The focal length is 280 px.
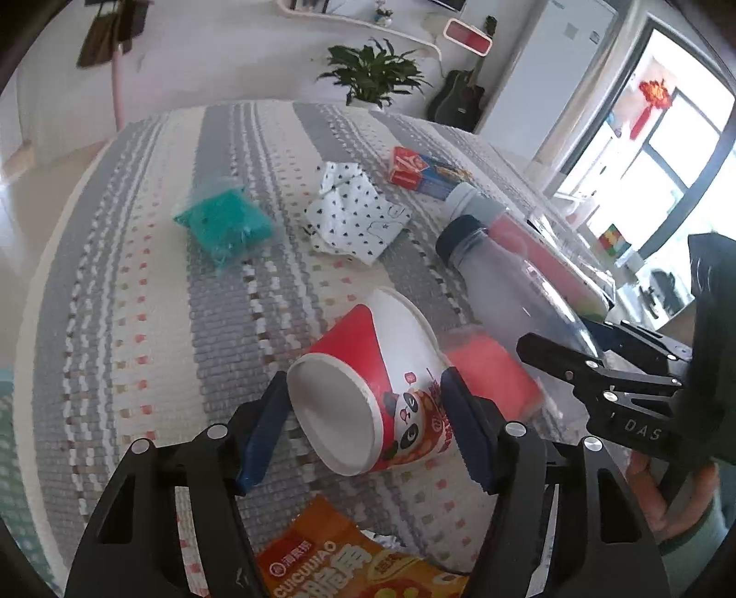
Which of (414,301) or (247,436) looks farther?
(414,301)

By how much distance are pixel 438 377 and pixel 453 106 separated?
200.8 centimetres

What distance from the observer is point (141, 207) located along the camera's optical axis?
13.8 centimetres

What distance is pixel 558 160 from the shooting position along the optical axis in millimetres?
1586

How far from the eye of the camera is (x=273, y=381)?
0.10 metres

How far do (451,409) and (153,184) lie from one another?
238 millimetres

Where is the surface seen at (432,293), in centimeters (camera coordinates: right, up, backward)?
(3.9, 0.6, -16.8)

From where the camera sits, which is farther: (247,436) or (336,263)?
(336,263)

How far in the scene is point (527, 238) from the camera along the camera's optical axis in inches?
7.41

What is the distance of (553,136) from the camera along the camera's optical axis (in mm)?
1430

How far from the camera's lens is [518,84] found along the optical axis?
122.7 cm

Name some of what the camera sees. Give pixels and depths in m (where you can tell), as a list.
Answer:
- green packet (226, 221): 0.132 m
- paper cup (382, 391): 0.088 m
- spotted wrapper (354, 216): 0.170 m
- pink packet (488, 373): 0.129 m
- orange snack bag (350, 566)

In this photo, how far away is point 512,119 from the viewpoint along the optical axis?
57.04 inches

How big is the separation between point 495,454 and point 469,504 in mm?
61

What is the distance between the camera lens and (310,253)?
15.8 centimetres

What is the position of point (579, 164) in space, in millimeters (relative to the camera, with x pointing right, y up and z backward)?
(1752, 1155, -1642)

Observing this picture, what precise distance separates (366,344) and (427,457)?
0.06 meters

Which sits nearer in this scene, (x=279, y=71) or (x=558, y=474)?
(x=558, y=474)
